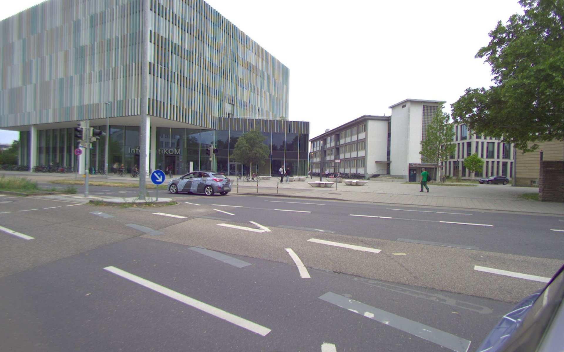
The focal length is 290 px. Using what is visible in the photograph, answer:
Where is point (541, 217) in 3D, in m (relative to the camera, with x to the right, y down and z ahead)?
(9.82, 1.62, 10.88)

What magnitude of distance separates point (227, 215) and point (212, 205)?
307 centimetres

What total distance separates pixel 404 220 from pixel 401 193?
12.0m

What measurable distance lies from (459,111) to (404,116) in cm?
2818

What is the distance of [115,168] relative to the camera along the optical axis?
46.4 m

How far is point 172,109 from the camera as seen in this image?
4220 centimetres

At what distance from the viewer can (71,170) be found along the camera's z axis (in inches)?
1855

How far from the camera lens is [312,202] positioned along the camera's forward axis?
14382 millimetres

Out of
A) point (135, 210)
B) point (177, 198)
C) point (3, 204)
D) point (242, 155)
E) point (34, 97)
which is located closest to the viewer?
point (135, 210)

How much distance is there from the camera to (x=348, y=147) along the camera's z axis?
63.8 meters

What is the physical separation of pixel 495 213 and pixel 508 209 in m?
2.08

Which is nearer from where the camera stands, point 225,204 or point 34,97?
point 225,204

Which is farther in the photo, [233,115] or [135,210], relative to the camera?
[233,115]

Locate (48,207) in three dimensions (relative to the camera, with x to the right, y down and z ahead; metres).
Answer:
(-8.03, 1.18, 10.21)

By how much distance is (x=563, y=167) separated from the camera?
1661cm

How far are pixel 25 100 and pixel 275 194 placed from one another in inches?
2239

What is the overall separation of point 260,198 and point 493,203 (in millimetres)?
12705

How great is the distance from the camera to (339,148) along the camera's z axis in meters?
67.3

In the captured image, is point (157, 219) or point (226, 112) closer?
point (157, 219)

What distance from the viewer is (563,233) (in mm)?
7466

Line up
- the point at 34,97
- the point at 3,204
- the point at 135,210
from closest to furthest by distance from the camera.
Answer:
the point at 135,210
the point at 3,204
the point at 34,97

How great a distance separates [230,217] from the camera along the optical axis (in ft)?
28.4

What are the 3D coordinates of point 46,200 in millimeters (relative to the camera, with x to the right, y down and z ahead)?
(-9547, 1104, 12006)
